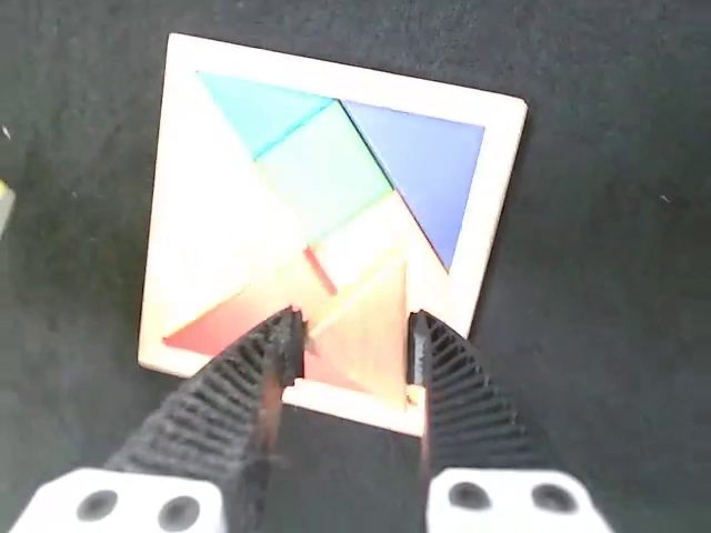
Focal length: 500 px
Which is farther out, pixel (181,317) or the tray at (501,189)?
pixel (181,317)
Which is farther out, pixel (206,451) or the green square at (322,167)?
the green square at (322,167)
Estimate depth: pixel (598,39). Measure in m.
0.160 meters
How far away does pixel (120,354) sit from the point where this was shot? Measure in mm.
210 millimeters
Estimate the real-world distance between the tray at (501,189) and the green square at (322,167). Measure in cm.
6.1 centimeters
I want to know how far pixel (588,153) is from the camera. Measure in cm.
16.8 centimeters
